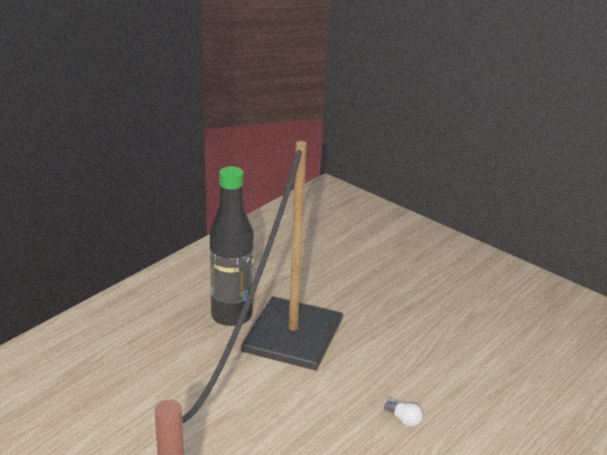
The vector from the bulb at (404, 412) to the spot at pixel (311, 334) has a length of 19.2 cm.
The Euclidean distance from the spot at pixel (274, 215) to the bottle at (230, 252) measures 33.5 cm.
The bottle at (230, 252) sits 119.2 cm from the camera.
